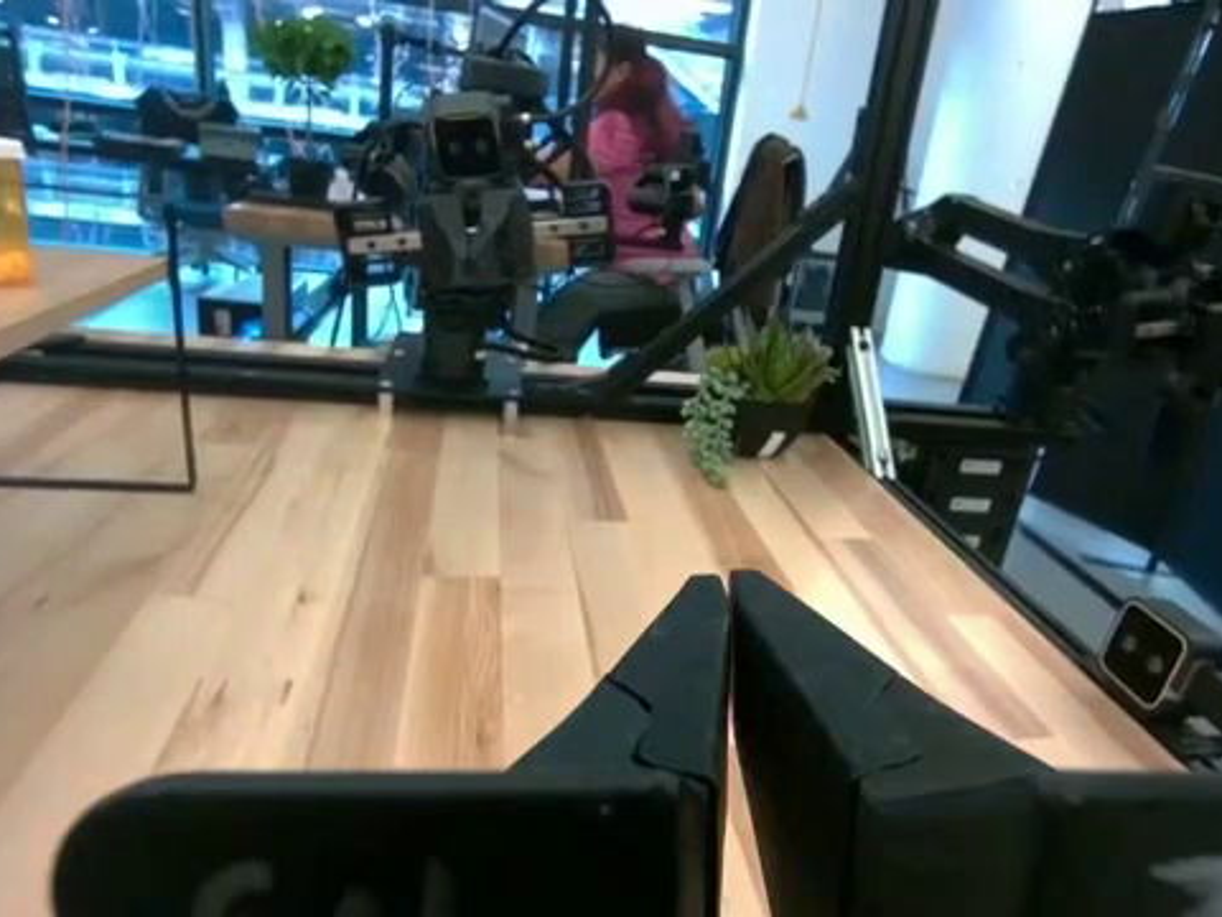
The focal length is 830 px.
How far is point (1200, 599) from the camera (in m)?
2.506
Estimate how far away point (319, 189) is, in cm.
207.8
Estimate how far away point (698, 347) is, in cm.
80.1
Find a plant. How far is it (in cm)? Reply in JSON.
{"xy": [301, 47], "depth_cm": 202.4}
